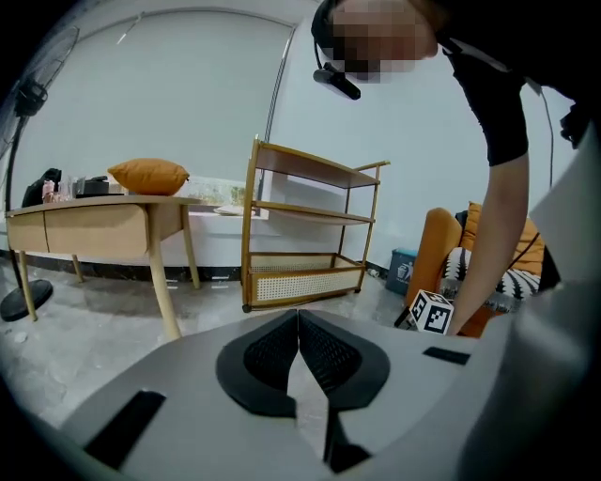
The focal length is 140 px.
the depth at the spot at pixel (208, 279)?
Approximately 0.741 meters.
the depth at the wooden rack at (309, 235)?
Approximately 0.938 meters.
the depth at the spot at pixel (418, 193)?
Approximately 0.861 meters.
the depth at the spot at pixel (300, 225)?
Approximately 0.898 meters.
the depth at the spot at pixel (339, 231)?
Approximately 1.028 meters.
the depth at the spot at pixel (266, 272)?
Approximately 0.535 meters.
